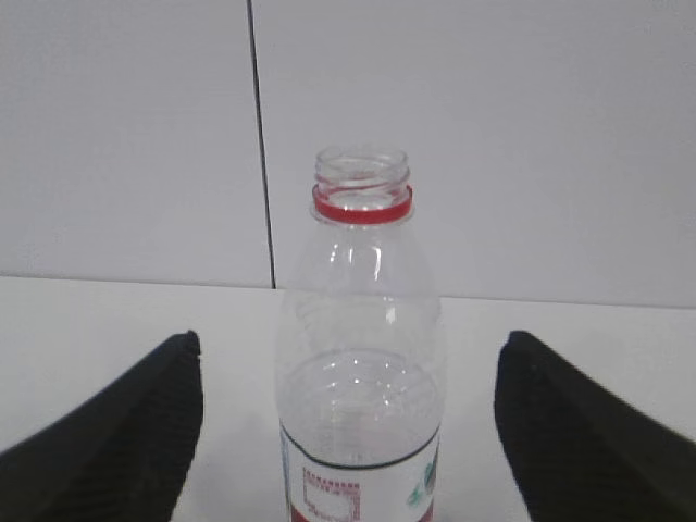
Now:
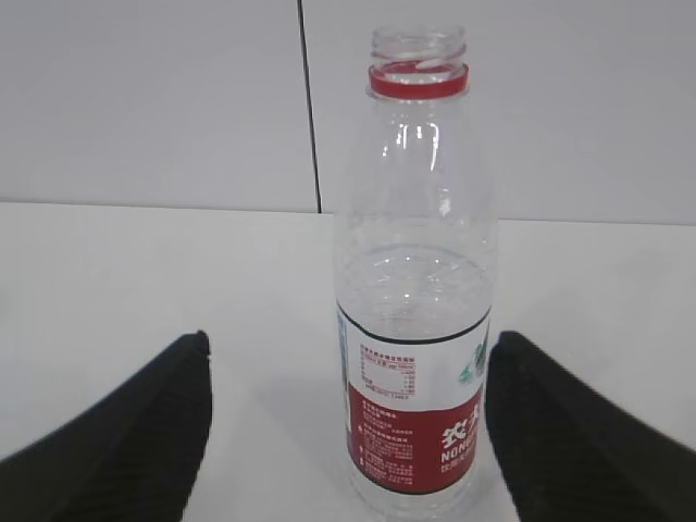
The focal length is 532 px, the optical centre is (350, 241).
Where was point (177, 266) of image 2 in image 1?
[118, 346]
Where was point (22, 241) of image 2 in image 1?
out of view
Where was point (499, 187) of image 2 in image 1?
[452, 266]
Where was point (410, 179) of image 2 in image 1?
[355, 299]
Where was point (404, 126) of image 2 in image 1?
[347, 249]
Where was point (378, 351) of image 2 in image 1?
[322, 476]
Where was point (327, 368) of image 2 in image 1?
[274, 464]
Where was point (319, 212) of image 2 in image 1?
[272, 287]
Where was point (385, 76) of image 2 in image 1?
[329, 200]
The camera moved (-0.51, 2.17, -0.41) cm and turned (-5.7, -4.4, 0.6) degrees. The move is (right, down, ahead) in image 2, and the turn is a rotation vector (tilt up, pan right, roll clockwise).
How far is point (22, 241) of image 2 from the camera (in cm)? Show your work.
In image 1: out of view, so can't triangulate
Depth by eye ≈ 52.3 cm
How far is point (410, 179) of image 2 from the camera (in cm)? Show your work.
In image 1: (355, 299)
Lens distortion: small
Corrected for the turn = (355, 299) rotated by (5.7, 4.4, -0.6) degrees = (396, 246)
Parallax in y = 246 − 179 = 67 px
Pixels from centre = 246 − 241 = 5 px
Depth = (focal length × move down − pixels from centre × move ahead) ÷ parallax = (532 × 2.17 − 5 × (-0.41)) ÷ 67 = (1154.44 − (-2.05)) ÷ 67 = 1156.49 ÷ 67 = 17.3 cm
